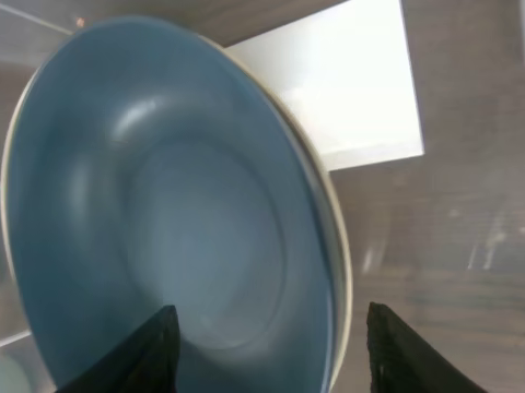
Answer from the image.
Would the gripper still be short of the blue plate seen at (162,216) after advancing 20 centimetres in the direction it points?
No.
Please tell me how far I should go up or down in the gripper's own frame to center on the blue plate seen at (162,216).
Move the gripper 3.2 centimetres down.
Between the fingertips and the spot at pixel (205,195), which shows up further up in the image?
The spot at pixel (205,195) is further up in the image.
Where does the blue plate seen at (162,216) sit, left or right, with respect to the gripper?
Left, no doubt.
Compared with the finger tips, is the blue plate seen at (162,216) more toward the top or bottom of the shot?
The blue plate seen at (162,216) is nearer the top of the shot than the finger tips.
